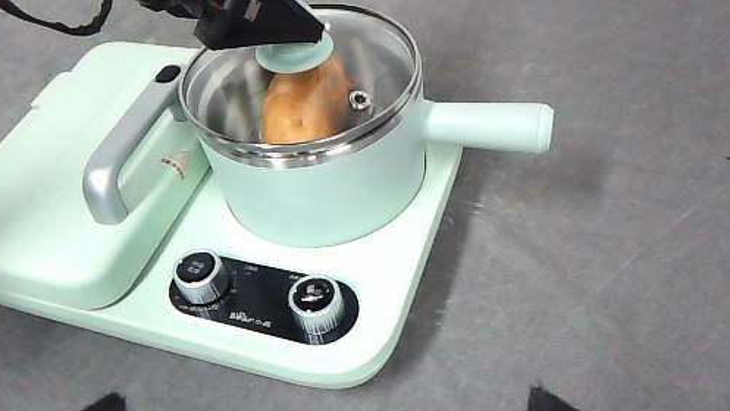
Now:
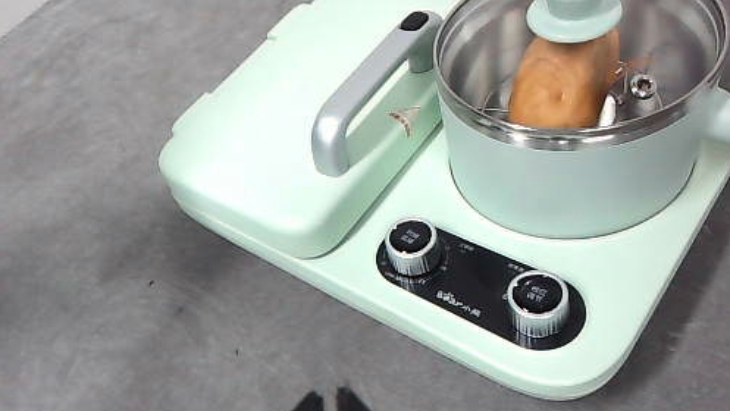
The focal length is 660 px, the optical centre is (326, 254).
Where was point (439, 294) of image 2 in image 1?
[232, 315]
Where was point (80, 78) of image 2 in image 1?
out of view
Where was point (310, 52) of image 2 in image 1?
[76, 114]
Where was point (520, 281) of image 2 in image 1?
[298, 287]
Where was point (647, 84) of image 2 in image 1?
[362, 98]
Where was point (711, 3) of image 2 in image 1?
[404, 32]
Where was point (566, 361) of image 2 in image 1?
[351, 349]
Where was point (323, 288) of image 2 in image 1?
[125, 336]
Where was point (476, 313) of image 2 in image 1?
[267, 324]
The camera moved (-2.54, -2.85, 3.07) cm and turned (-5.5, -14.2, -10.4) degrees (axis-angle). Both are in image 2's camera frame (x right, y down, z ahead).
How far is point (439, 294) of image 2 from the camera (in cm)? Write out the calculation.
Same point in image 1: (232, 315)
Lens distortion: small
With the camera's turn undone = (232, 315) rotated by (5.5, 14.2, 10.4) degrees = (392, 248)
Disparity in x = 392 - 439 = -47 px
Pixels from centre = 392 - 326 = 66 px
Depth = (focal length * move right - pixels from centre * move ahead) / disparity = (660 * (-2.54) - 66 * 3.07) / (-47) = (-1676.4 - 202.62) / (-47) = -1879.02 / (-47) = 40.0 cm
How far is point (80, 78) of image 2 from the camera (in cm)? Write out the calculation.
Same point in image 1: out of view, so can't triangulate
Depth by eye ≈ 75.0 cm
